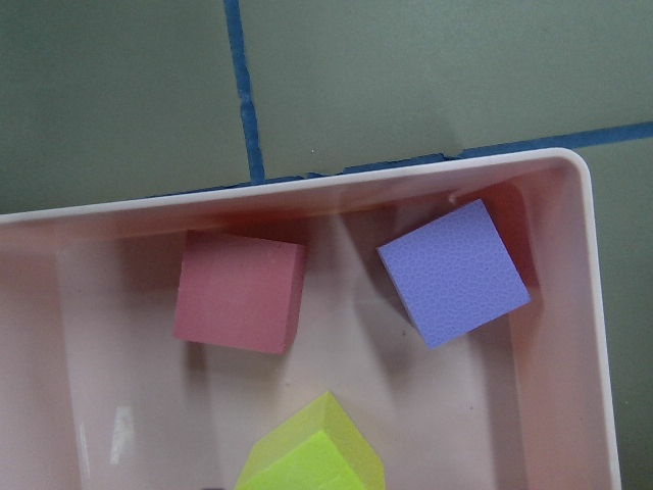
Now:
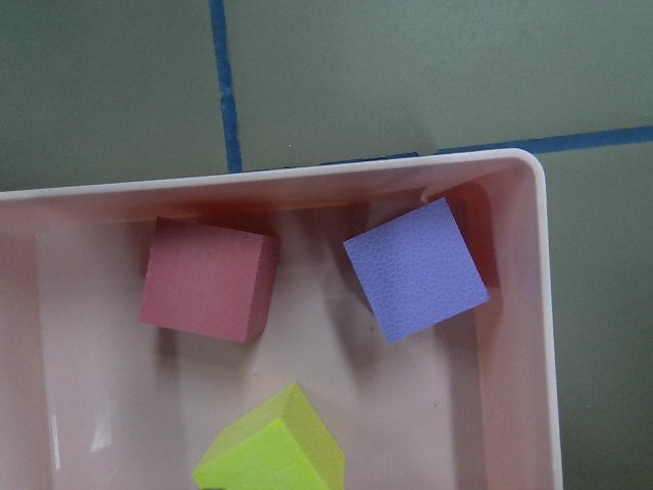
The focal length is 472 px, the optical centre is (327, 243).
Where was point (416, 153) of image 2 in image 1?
[442, 154]
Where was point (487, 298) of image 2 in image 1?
[528, 299]
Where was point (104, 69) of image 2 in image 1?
[120, 80]
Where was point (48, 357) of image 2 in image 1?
[74, 376]
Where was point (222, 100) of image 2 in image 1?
[242, 107]
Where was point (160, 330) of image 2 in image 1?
[188, 343]
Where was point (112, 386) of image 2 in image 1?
[141, 402]
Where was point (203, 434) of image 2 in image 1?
[237, 447]
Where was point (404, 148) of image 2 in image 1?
[429, 149]
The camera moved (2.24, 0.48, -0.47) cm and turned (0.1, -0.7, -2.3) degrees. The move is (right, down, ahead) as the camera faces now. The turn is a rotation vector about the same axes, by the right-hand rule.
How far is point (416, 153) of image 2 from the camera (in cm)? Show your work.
In image 1: (442, 154)
Lens distortion: small
Corrected for the turn = (442, 154) rotated by (-0.1, 0.7, 2.3) degrees = (452, 159)
Shift in x = 452 - 416 = 36 px
Pixels from centre = 452 - 327 = 125 px
Depth = (focal length * move right - pixels from centre * move ahead) / shift = (472 * 2.24 - 125 * (-0.47)) / 36 = (1057.28 - (-58.75)) / 36 = 1116.03 / 36 = 31.0 cm
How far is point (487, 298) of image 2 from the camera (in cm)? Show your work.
In image 1: (528, 299)
Lens distortion: small
Corrected for the turn = (528, 299) rotated by (-0.1, 0.7, 2.3) degrees = (532, 308)
Shift in x = 532 - 487 = 45 px
Pixels from centre = 532 - 327 = 205 px
Depth = (focal length * move right - pixels from centre * move ahead) / shift = (472 * 2.24 - 205 * (-0.47)) / 45 = (1057.28 - (-96.35)) / 45 = 1153.63 / 45 = 25.6 cm
